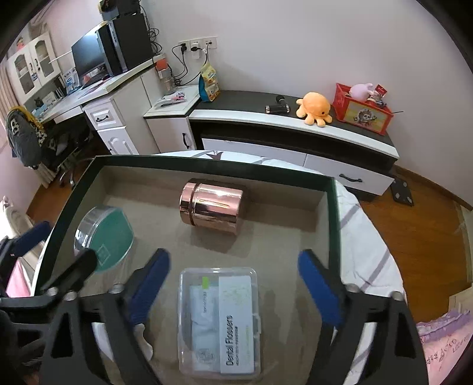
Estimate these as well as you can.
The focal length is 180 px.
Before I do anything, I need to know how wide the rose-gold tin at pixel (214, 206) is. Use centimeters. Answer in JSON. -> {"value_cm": 3.6}
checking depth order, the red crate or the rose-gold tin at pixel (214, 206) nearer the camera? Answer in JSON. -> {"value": "rose-gold tin"}
